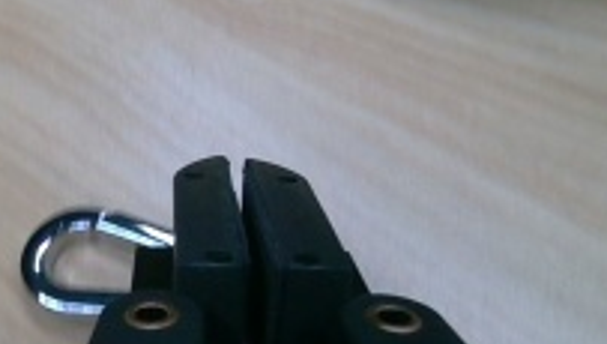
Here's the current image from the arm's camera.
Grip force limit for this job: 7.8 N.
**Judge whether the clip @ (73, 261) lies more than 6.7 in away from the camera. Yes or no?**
No.

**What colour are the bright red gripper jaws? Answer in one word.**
Black

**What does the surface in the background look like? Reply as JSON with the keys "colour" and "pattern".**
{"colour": "light beige", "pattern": "wood grain"}

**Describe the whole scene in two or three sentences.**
Two black gripper jaws reach in from the bottom of the view, nearly touching, with a brass-coloured ringed hole on the mount at each side. A shiny metal loop that looks like a carabiner lies to the left, partly hidden behind the gripper. The background is a pale surface with a wood-like grain, and nothing else is on it.

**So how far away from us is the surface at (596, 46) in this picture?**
Around 6.7 in.

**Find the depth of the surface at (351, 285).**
Around 3.1 in.

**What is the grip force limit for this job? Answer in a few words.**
7.8 N

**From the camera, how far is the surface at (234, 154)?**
Around 5.7 in.

